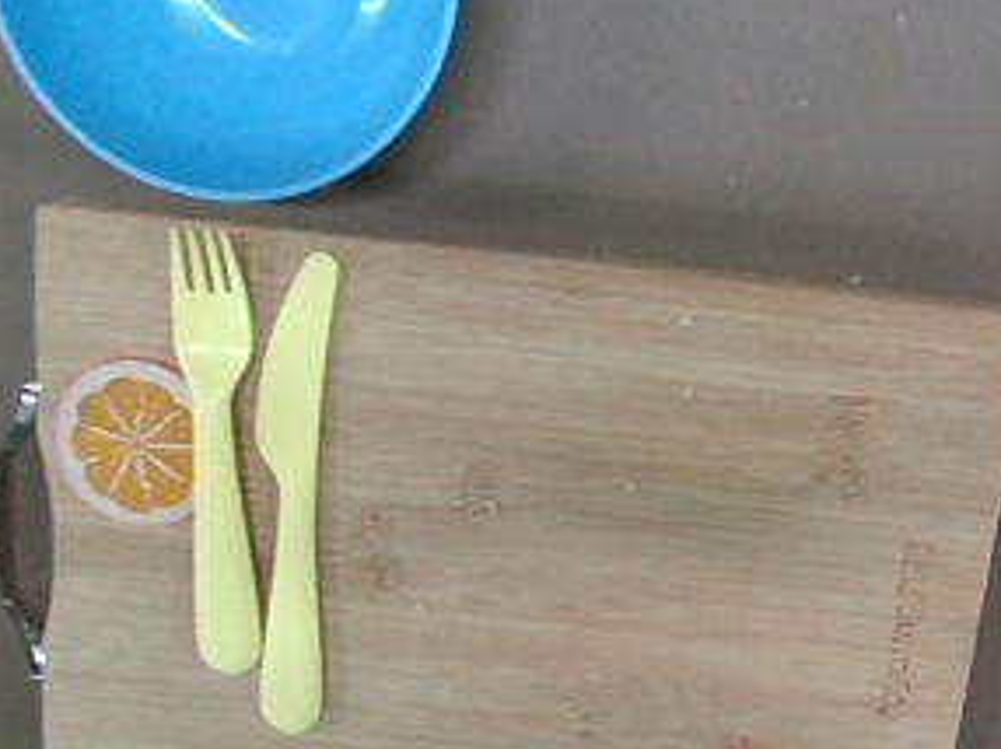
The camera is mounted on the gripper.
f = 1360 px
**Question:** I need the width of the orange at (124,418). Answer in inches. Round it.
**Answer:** 2 in

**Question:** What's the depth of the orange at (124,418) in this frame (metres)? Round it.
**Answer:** 0.45 m

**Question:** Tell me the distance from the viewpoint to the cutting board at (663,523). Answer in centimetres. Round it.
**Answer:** 47 cm

